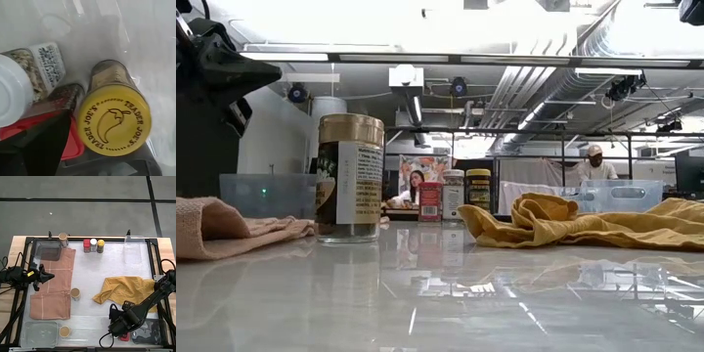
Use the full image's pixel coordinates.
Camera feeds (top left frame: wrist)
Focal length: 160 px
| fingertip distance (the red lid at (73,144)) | 2.4 in. |
